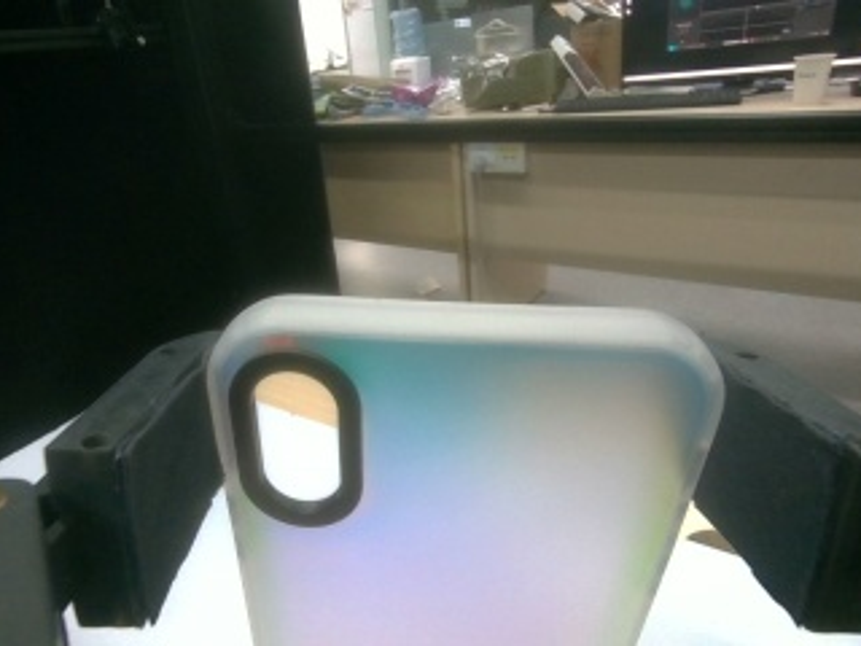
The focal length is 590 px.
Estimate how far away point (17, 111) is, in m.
1.14
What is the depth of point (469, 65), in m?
1.70
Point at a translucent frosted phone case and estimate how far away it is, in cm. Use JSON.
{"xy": [531, 413], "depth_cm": 7.7}
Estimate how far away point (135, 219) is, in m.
1.39
